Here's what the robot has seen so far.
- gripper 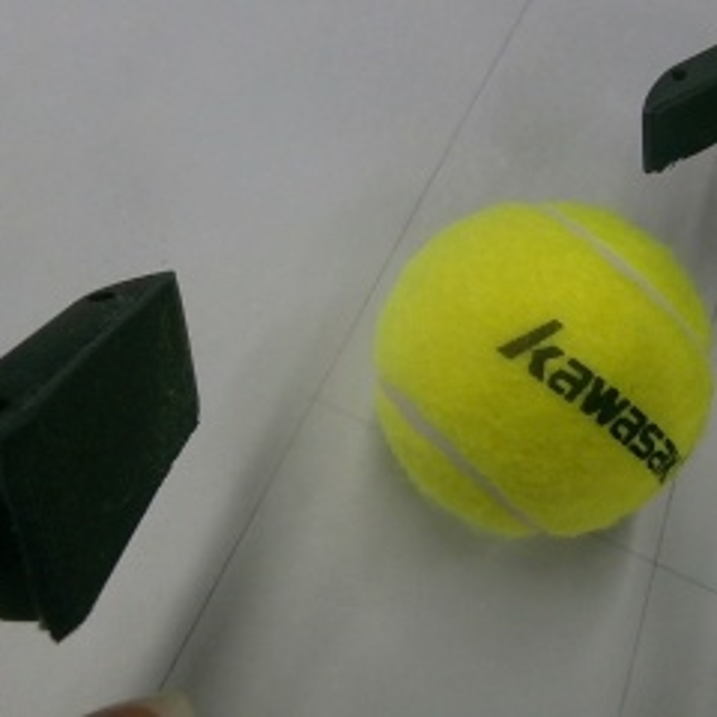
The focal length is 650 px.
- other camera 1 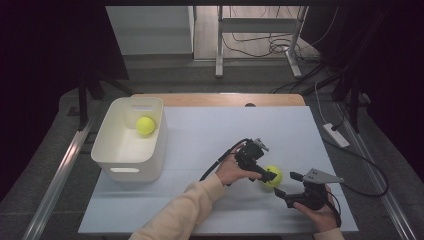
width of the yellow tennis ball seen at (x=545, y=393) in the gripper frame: 0.061 metres
